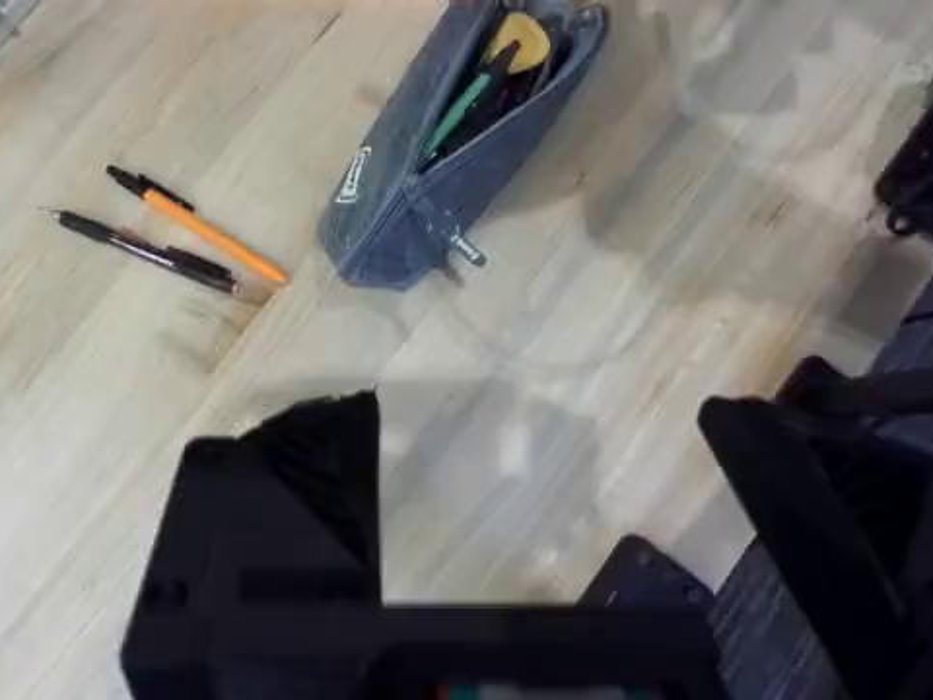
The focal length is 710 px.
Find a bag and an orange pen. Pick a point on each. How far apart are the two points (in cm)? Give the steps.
Bag: at (407, 207), depth ≈ 40.4 cm
Orange pen: at (160, 197), depth ≈ 48.2 cm
Difference across the image ≈ 16.7 cm
Depth difference = 48.2 − 40.4 = 7.8 cm
Distance = √(difference across the image² + depth difference²) = √(16.7² + 7.8²) = 18.4 cm
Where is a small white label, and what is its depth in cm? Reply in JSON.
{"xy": [350, 193], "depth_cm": 44.3}
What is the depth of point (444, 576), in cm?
46.8
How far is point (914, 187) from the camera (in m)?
0.491
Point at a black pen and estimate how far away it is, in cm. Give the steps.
Location: (189, 265)
Edge pixels: (45, 208), (238, 285)
Apparent size = √((238 − 45)² + (285 − 208)²) = 208 px
True size ≈ 14.6 cm
Depth = focal length × true size / apparent size = 710 × 14.6 / 208 = 49.8 cm
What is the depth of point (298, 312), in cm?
48.5
